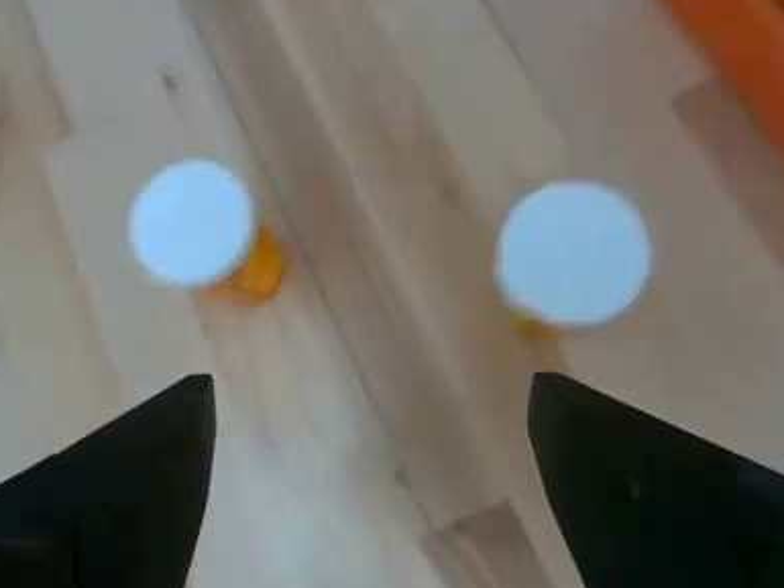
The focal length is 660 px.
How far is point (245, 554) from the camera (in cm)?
26.6
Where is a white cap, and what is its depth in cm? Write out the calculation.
Pixel: (573, 263)
Edges: (497, 254), (650, 254)
Span in the image = 650 - 497 = 153 px
True span ≈ 4.5 cm
Distance from the camera = focal length × true span / span in the image = 660 × 4.5 / 153 = 19.4 cm
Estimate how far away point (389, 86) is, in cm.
29.6
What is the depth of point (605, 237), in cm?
20.0
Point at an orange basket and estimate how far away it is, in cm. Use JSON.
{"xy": [768, 35], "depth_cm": 22.1}
